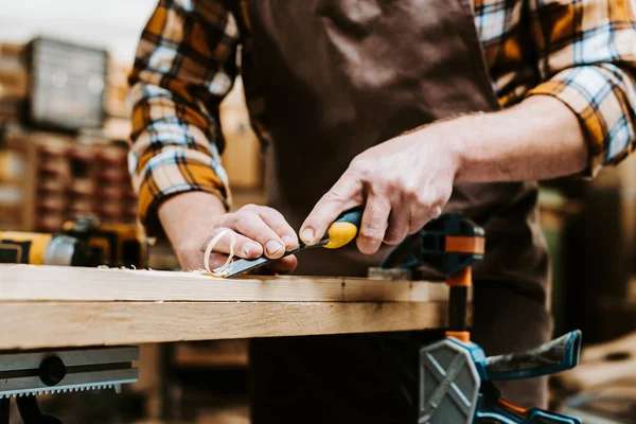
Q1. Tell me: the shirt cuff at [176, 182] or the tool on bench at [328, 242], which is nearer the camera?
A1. The tool on bench, by the look of it.

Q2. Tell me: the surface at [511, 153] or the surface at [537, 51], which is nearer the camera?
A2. The surface at [511, 153], by the look of it.

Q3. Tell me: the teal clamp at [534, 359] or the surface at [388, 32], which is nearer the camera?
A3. The teal clamp at [534, 359], by the look of it.

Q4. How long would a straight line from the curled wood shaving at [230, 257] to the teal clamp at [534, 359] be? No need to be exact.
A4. About 295 mm.

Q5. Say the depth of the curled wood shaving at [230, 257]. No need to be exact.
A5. It's about 862 mm away.

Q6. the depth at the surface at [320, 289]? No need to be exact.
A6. That's 871 mm.

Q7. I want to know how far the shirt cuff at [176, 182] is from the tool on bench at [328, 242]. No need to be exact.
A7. I get 294 mm.

